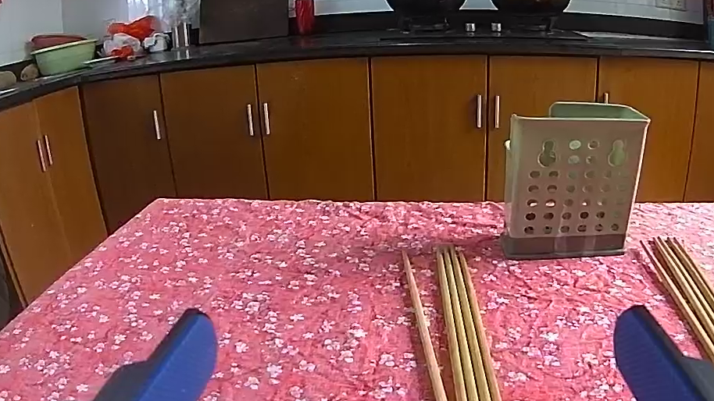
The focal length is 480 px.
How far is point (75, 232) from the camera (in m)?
1.459
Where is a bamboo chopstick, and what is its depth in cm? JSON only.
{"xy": [443, 257], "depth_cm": 45.9}
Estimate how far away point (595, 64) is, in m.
1.486
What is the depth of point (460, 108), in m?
1.538
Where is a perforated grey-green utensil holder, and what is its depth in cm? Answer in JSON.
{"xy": [573, 162], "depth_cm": 42.2}
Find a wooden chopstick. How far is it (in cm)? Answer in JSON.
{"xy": [421, 321], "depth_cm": 36.1}
